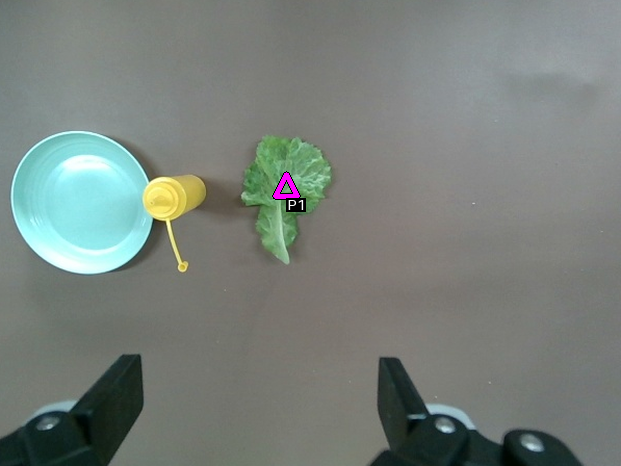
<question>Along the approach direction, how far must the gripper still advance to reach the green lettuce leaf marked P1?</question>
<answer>Looks like 15.6 inches.</answer>
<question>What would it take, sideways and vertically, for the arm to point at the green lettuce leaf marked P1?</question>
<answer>Approximately 0.3 inches to the right and 2.4 inches up.</answer>
